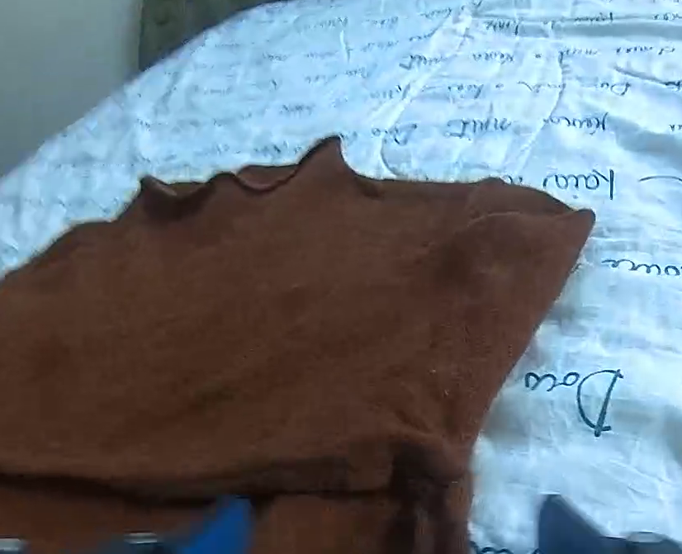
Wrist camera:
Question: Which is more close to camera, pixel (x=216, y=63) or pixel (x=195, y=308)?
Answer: Pixel (x=195, y=308).

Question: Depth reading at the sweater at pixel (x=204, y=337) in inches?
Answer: Around 10.3 inches.

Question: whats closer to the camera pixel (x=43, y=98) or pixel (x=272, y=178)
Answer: Pixel (x=272, y=178).

